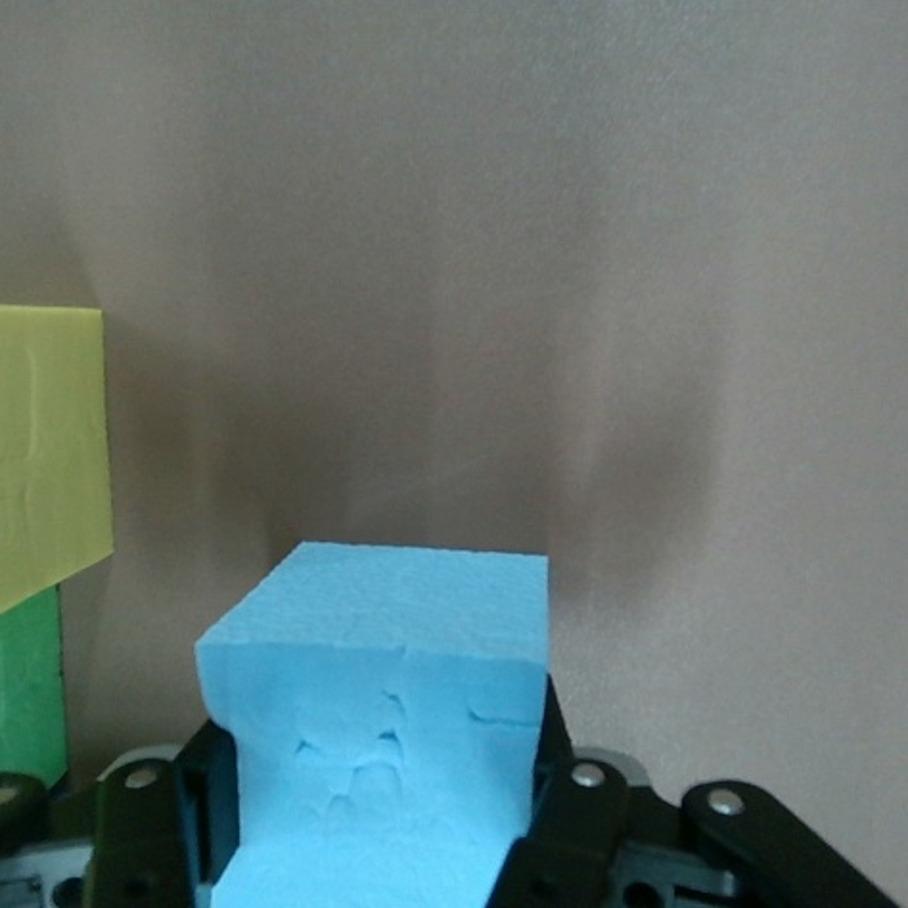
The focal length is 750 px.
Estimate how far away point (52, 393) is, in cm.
15.9
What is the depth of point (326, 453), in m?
0.174
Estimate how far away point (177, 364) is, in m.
0.175
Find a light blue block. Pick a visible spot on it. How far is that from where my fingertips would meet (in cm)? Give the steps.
Where the fingertips would meet: at (394, 737), depth ≈ 16.4 cm
Light blue block: at (372, 679), depth ≈ 12.3 cm
Ahead = object depth − fingertip depth = 12.3 − 16.4 = -4.1 cm
Right of the fingertips ≈ -0.1 cm
Down from the fingertips ≈ -2.5 cm
Straight-line distance = √(ahead² + right² + down²) = √((-4.1)² + (-0.1)² + (-2.5)²) = 4.8 cm
